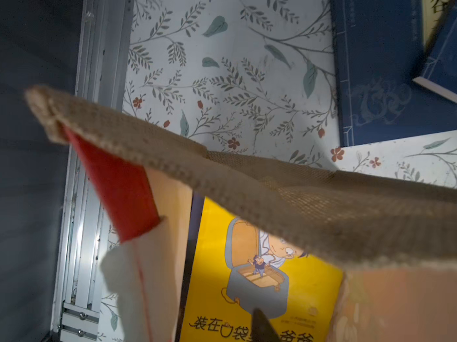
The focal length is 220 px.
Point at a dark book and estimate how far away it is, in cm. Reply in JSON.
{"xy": [388, 109], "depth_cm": 25.0}
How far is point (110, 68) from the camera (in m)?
0.30
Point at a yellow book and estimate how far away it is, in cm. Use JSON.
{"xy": [250, 271], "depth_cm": 22.9}
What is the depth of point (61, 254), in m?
0.35
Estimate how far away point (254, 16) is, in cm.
26.5
